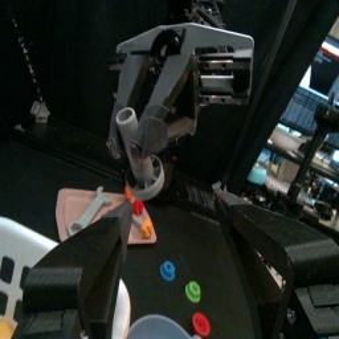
How far is it from point (320, 257) over to point (302, 256)? Tell me briefly. The 3D distance between point (320, 257) and point (302, 256) comes to 0.2 in.
Given 1 in, is point (36, 293) nearer the camera than that? nope
I need the actual distance from point (36, 293) to point (316, 252), not the on-screen one. Tell me briefly. Straight-line distance, point (36, 293) to point (316, 252): 3.8 in.
How far is it from point (322, 281) over to point (29, 305)? Tell me briefly. The actual distance between point (322, 281) and point (29, 305) is close to 3.9 in.
